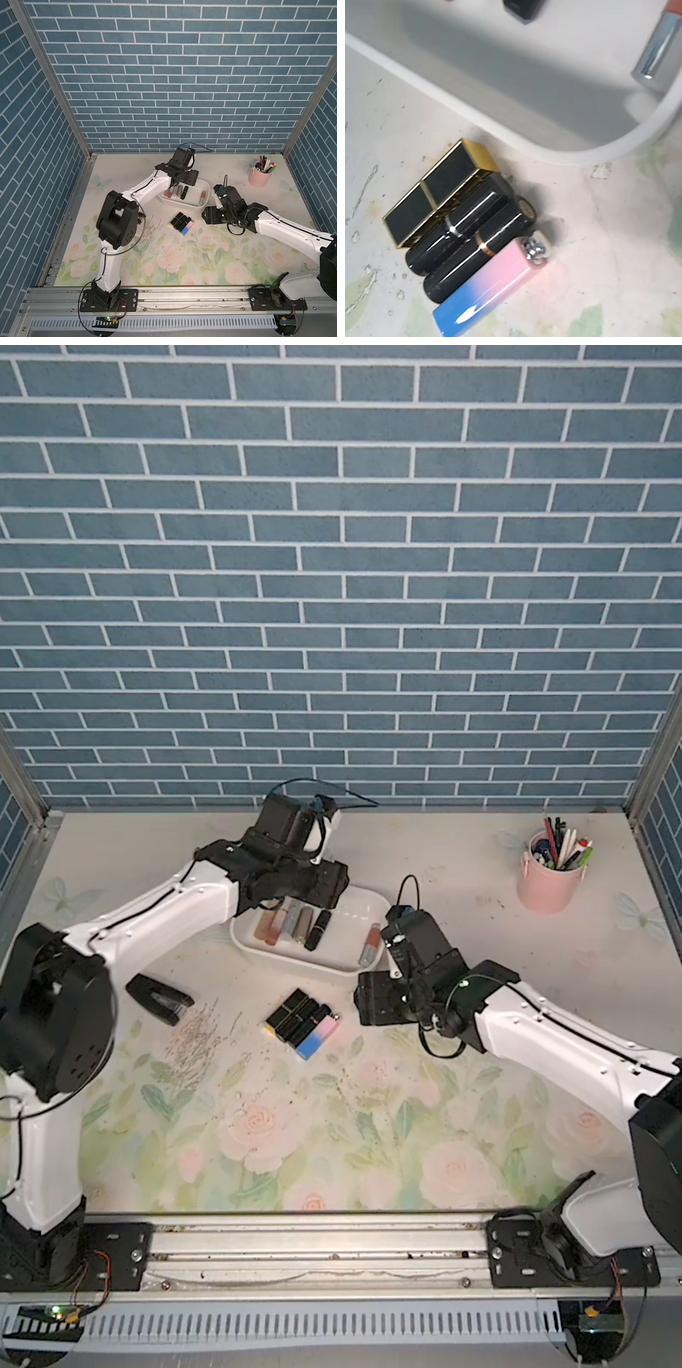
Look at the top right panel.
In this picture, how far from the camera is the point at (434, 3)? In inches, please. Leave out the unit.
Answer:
10.8
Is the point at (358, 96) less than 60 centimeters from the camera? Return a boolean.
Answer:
True
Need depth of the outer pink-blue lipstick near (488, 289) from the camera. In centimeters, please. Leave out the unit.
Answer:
20.4
